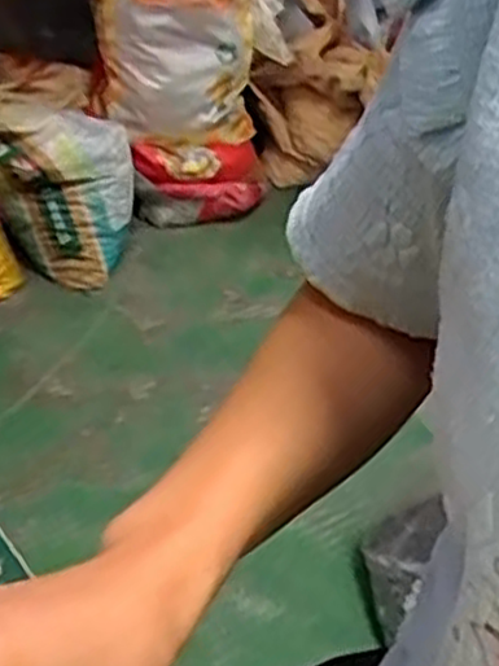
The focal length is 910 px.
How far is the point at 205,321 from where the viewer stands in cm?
180.6

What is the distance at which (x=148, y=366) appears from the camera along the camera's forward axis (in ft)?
5.49

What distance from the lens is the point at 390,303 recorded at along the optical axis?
372mm

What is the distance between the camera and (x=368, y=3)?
2.43 meters

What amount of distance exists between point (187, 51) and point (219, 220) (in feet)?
1.26

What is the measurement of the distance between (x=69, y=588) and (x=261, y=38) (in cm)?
180.3

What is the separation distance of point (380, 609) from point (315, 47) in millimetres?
1338

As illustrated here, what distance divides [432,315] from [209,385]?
1232 millimetres

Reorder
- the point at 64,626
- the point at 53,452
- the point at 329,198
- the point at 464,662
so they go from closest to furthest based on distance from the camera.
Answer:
the point at 464,662
the point at 64,626
the point at 329,198
the point at 53,452

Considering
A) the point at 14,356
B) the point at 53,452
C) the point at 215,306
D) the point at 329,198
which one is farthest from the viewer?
the point at 215,306

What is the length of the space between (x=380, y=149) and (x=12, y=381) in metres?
1.35

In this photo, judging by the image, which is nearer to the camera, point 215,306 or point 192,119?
point 215,306

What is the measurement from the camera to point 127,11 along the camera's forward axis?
1750 millimetres

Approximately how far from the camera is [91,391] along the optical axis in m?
1.61

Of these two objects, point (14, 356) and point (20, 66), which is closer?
point (14, 356)

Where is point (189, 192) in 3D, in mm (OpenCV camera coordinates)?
(-134, -317, 2033)

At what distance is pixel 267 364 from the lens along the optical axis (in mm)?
396

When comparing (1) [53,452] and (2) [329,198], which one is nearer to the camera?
(2) [329,198]

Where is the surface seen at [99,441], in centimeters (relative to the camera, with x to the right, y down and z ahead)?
(-24.4, 17.5, 149.2)

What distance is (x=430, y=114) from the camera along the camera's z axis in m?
0.28

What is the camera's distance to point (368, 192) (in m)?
0.34

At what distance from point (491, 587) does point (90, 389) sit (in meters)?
1.44

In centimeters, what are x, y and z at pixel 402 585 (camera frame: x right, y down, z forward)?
(19.5, 32.1, 115.7)
